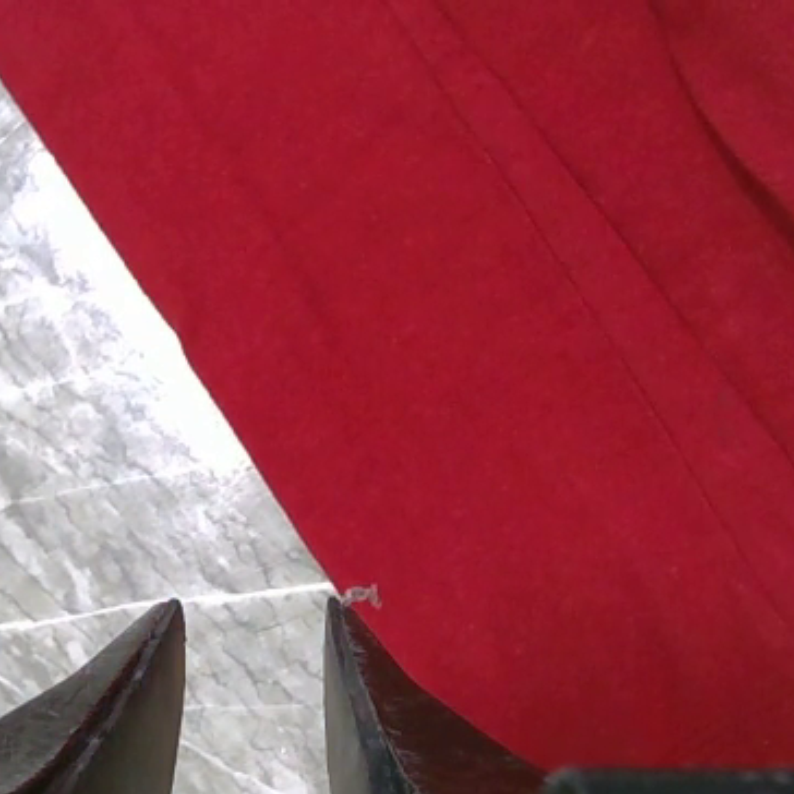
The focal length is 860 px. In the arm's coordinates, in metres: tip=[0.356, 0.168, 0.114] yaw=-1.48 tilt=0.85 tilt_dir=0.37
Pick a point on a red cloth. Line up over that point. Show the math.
Red cloth: at (561, 299)
Where the gripper would land: (370, 561)
Offset right in the image ≈ 0.051 m
Offset up in the image ≈ 0.071 m
Image right, in the arm's axes = (cos(yaw), sin(yaw)) = (cos(-1.48), sin(-1.48)) = (0.091, -0.996)
Image up, in the arm's axes = (-sin(yaw), cos(yaw)) = (0.996, 0.091)
Move = offset right × image right + offset up × image up = 0.051 × (0.091, -0.996) + 0.071 × (0.996, 0.091) = (0.075, -0.044) m
Goal = tip + move = (0.356, 0.168) + (0.075, -0.044) = (0.431, 0.124) m
Distance to move = √(0.075² + (-0.044)²) = 0.087 m
Already lined up (within 0.02 m)? 0.087 ≥ 0.02, so no
